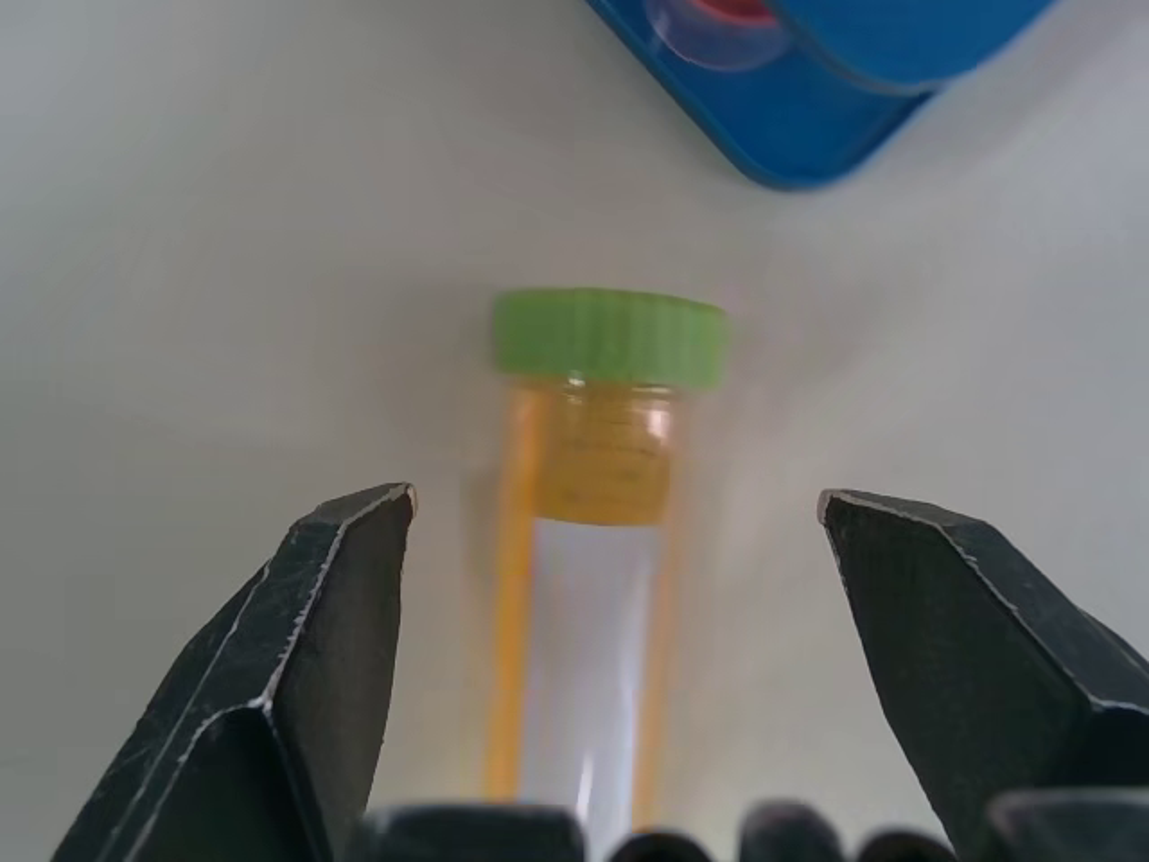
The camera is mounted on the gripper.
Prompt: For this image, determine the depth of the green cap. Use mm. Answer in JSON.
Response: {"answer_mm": 110}

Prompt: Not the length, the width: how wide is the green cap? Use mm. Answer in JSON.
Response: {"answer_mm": 14}

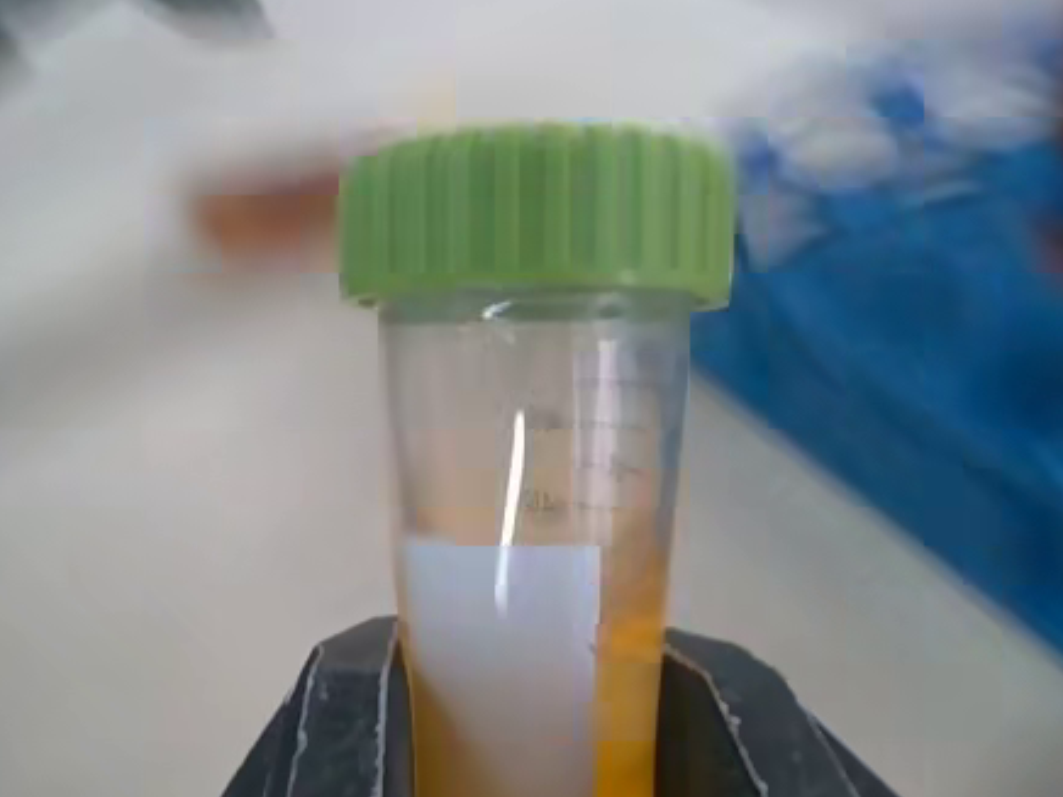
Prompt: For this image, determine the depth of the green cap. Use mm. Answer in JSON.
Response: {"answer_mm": 71}

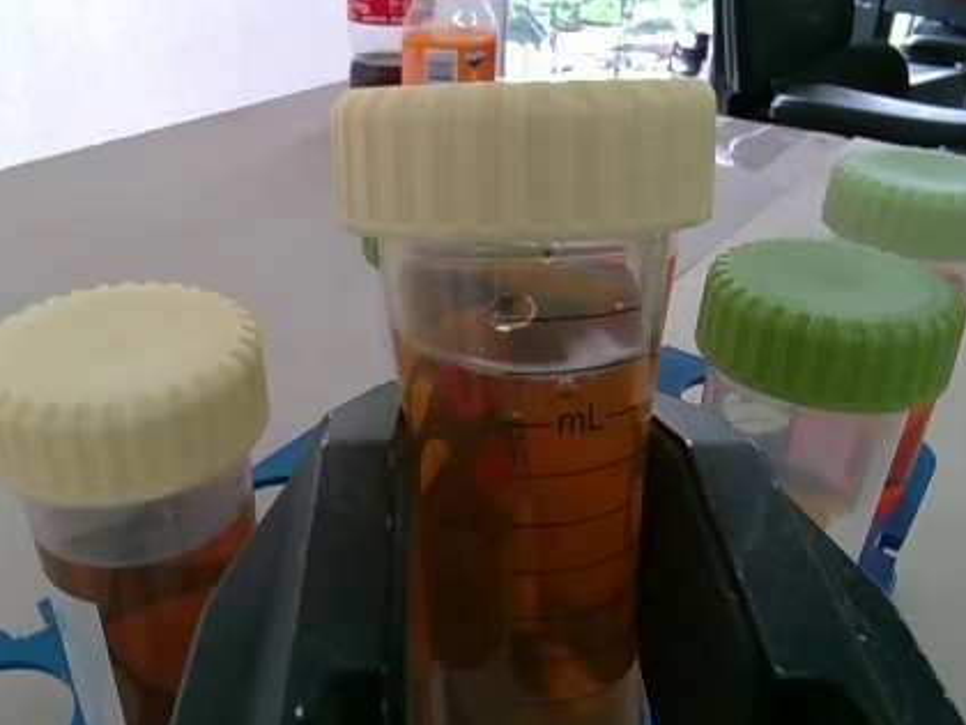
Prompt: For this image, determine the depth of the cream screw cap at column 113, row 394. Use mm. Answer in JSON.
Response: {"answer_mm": 110}

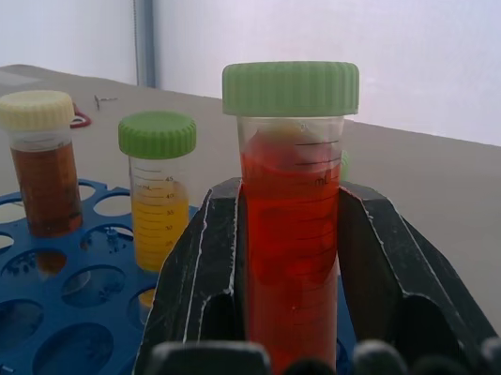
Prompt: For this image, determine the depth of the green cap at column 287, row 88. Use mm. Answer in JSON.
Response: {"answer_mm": 78}

